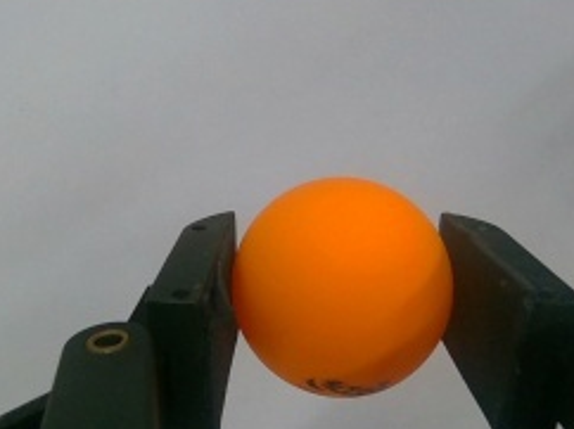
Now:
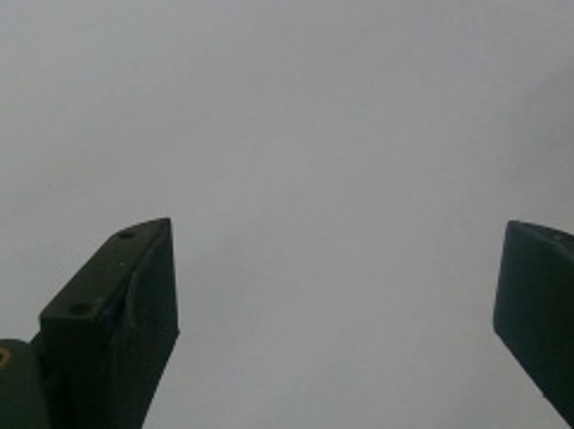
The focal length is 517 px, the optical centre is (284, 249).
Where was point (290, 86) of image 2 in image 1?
[276, 101]
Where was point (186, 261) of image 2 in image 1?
hidden
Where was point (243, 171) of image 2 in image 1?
[227, 192]
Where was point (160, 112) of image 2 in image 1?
[140, 135]
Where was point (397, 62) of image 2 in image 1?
[387, 70]
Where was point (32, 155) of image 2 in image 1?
[8, 185]
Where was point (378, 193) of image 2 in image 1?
hidden
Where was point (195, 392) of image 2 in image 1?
out of view
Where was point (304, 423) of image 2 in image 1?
out of view
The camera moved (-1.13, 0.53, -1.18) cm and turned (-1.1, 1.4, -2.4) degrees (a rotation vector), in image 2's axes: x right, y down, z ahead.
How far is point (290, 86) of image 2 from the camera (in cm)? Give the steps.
Match in image 1: (276, 101)
Lens distortion: small
Corrected for the turn = (276, 101) rotated by (1.1, -1.4, 2.4) degrees = (270, 90)
Parallax in x = 270 − 290 = -20 px
Pixels from centre = 270 − 284 = -14 px
Depth = (focal length × move right − pixels from centre × move ahead) ÷ parallax = (517 × (-1.13) − (-14) × (-1.18)) ÷ (-20) = (-584.21 − 16.52) ÷ (-20) = -600.73 ÷ (-20) = 30.0 cm
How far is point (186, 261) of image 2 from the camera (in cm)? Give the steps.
Match in image 1: hidden, so can't triangulate
Estimated depth ≈ 22.6 cm
